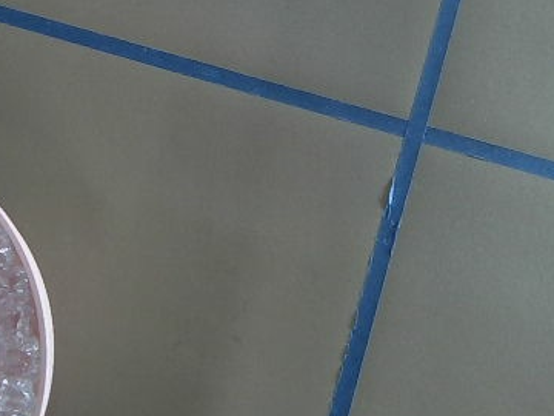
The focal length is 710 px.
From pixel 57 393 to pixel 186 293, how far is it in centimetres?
8.8

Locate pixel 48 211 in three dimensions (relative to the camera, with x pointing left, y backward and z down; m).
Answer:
(0.129, -0.395, 0.003)

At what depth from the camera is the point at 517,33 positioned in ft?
1.38

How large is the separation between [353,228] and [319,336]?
6.2 cm

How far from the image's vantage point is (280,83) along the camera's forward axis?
0.41m

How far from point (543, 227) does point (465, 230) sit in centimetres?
4.3

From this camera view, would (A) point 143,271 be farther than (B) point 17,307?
Yes

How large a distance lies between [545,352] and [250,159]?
18.9 centimetres

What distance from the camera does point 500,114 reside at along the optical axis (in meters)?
0.41

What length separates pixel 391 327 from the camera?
0.40 metres

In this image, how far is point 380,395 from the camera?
0.40 m

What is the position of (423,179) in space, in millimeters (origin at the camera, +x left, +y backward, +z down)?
(-82, -408, -16)

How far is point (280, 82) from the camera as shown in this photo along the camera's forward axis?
0.41 metres

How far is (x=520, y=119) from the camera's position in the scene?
0.41 m

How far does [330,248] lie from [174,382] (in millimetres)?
112

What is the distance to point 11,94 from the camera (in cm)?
40.0

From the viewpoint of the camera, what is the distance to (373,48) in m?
0.41

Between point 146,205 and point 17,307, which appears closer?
point 17,307

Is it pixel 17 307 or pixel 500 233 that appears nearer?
pixel 17 307

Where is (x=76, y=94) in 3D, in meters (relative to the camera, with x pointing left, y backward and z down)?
(0.117, -0.402, -0.066)

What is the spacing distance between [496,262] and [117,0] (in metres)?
0.26
